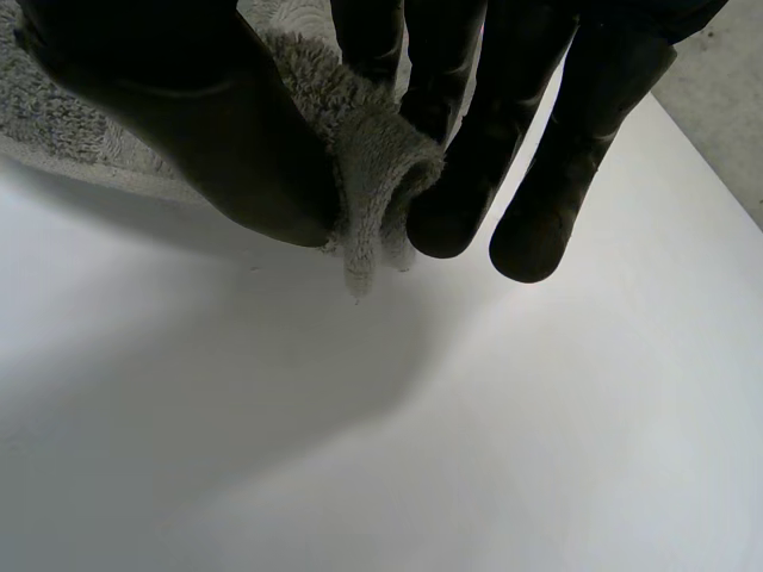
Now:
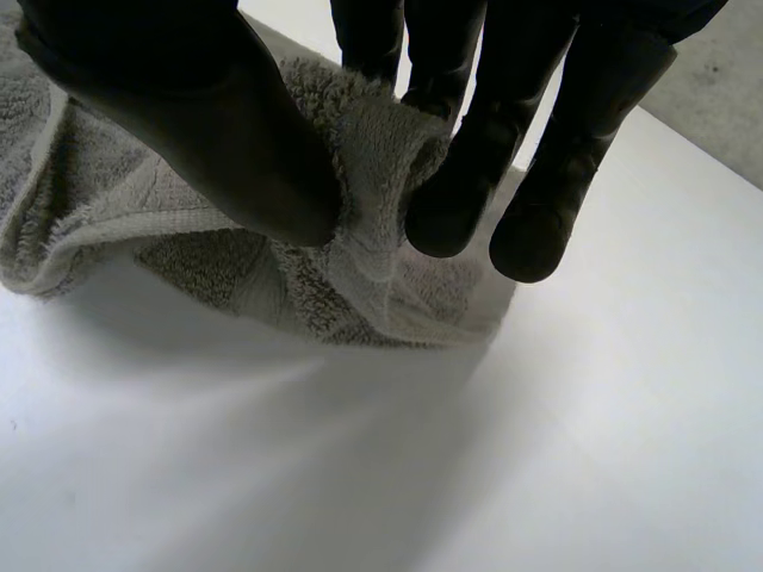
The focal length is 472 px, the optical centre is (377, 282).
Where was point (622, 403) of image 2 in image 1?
[535, 377]
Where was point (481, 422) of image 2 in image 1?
[363, 381]
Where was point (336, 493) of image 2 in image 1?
[141, 454]
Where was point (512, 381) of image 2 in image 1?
[414, 336]
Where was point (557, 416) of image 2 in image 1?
[458, 384]
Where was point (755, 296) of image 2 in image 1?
[691, 282]
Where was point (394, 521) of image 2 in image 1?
[216, 496]
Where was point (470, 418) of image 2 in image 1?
[351, 375]
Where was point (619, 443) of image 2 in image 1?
[521, 423]
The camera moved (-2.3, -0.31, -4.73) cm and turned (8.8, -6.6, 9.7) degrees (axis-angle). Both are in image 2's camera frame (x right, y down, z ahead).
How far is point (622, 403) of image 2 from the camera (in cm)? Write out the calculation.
Match in image 1: (535, 377)
Lens distortion: small
With the camera's turn undone = (535, 377) rotated by (-8.8, 6.6, -9.7) degrees = (628, 426)
Disparity in y = 426 - 403 = 23 px
Pixels from centre = 426 - 282 = 144 px
Depth = (focal length * move down - pixels from centre * move ahead) / disparity = (472 * (-0.31) - 144 * (-4.73)) / 23 = (-146.32 - (-681.12)) / 23 = 534.8 / 23 = 23.3 cm
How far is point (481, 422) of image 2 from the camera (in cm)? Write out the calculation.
Match in image 1: (363, 381)
Lens distortion: small
With the camera's turn undone = (363, 381) rotated by (-8.8, 6.6, -9.7) degrees = (442, 457)
Disparity in x = 442 - 481 = -39 px
Pixels from centre = 442 - 377 = 65 px
Depth = (focal length * move right - pixels from centre * move ahead) / disparity = (472 * (-2.3) - 65 * (-4.73)) / (-39) = (-1085.6 - (-307.45)) / (-39) = -778.15 / (-39) = 20.0 cm
